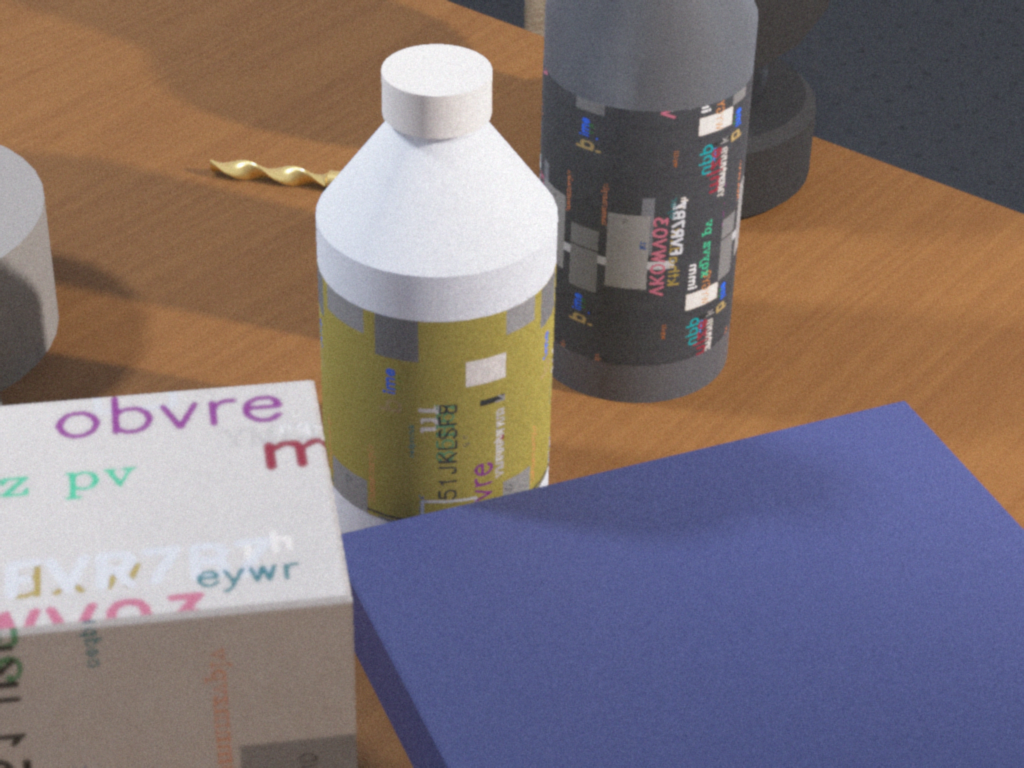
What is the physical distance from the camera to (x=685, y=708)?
1.893 feet

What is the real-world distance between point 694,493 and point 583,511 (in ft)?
0.11

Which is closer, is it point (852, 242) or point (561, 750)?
point (561, 750)

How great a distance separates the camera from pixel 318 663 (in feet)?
1.05

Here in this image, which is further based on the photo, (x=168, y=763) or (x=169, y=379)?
(x=169, y=379)

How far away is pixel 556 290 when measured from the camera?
0.72 metres

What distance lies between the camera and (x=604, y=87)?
66.8 centimetres

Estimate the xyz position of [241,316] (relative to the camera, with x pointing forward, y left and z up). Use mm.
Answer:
(768, 93, 23)

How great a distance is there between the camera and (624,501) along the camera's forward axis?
2.122 feet

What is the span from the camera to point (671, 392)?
73.1cm

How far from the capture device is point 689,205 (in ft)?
2.27

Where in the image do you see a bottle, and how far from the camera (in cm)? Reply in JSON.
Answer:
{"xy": [435, 302], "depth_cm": 60.7}

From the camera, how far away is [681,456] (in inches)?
26.18

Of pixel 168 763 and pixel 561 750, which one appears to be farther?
pixel 561 750

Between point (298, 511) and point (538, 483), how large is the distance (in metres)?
0.34

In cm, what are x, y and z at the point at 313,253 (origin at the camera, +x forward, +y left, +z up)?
(80.2, 7.2, 4.7)

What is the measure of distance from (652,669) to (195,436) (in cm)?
26.7

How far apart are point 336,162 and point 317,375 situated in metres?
0.14
